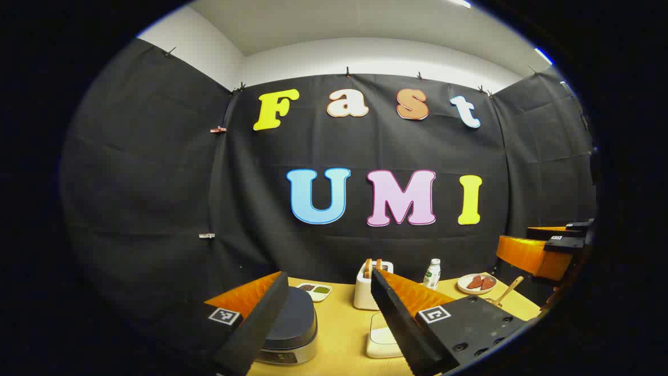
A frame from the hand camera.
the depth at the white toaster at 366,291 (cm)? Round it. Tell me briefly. The depth is 54 cm.
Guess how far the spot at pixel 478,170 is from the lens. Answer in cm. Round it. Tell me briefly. It's about 74 cm away.
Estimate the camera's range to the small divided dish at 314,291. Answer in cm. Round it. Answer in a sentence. The camera is 72 cm from the small divided dish at 314,291.
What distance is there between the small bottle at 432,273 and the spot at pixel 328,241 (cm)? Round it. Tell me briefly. The distance is about 54 cm.
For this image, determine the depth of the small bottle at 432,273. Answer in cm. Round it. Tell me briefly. Somewhere near 55 cm.
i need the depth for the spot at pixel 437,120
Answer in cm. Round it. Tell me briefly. Its depth is about 85 cm.
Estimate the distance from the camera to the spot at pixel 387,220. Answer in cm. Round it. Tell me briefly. That's 87 cm.
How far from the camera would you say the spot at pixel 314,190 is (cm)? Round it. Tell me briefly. It's 93 cm away.
